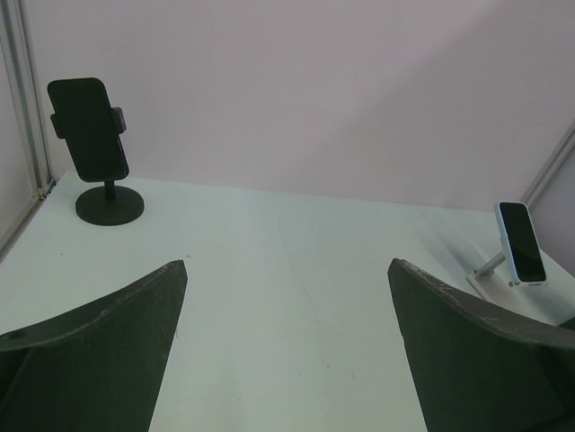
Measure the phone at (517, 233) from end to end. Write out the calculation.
Actual span ≈ 14.8 cm
Edges: (510, 201), (529, 284)
Span in the image = √((529 - 510)² + (284 - 201)²) = 85 px
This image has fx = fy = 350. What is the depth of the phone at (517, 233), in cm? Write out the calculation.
Distance from the camera = focal length · actual span / span in the image = 350 · 14.8 / 85 = 60.9 cm
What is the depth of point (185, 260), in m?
0.566
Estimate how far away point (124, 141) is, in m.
0.682
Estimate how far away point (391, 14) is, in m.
0.631
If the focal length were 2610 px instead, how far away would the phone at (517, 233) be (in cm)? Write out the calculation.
Distance from the camera = focal length · actual span / span in the image = 2610 · 14.8 / 85 = 454.4 cm
